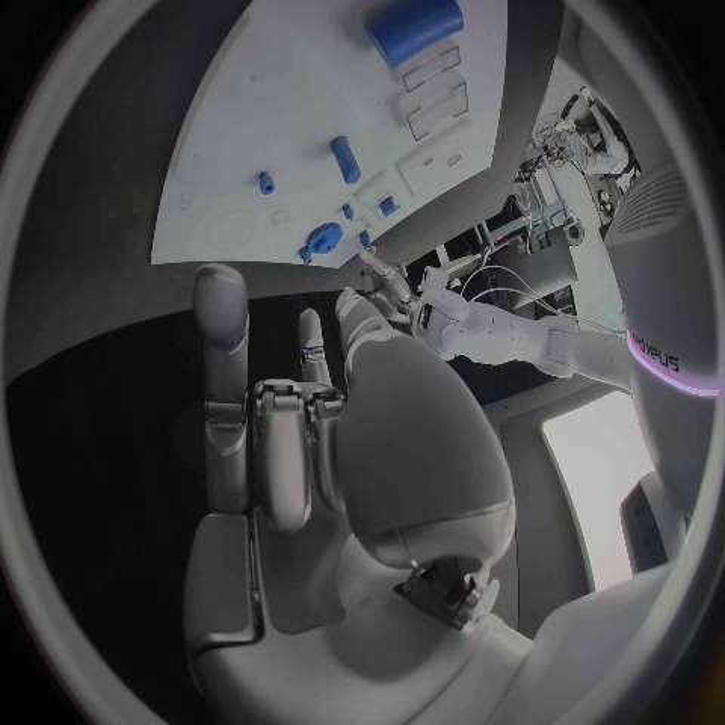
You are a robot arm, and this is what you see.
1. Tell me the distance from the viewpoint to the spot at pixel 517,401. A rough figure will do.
The spot at pixel 517,401 sits about 209 cm away.
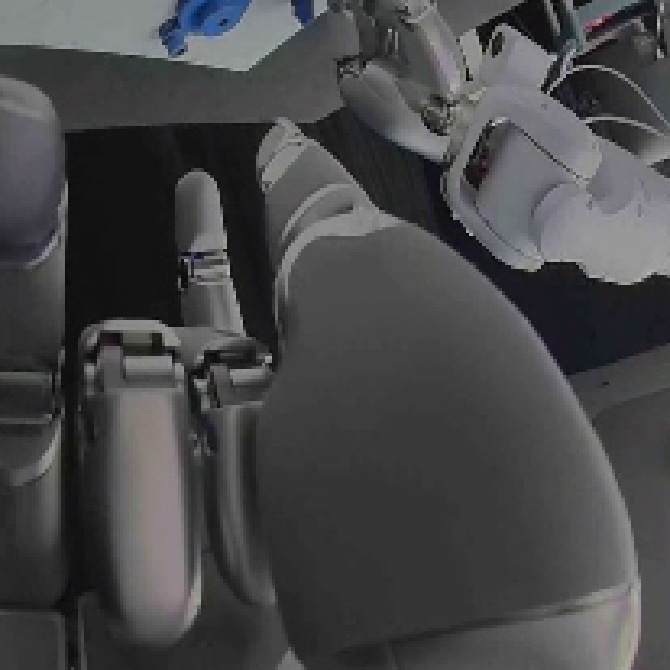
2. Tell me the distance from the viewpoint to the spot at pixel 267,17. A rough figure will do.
The spot at pixel 267,17 sits about 36 cm away.
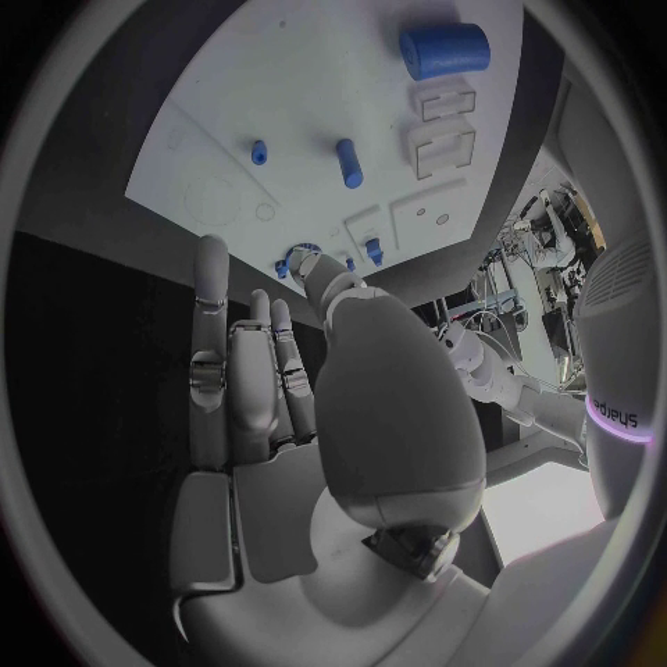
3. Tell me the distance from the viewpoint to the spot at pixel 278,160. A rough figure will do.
The spot at pixel 278,160 sits about 14 cm away.
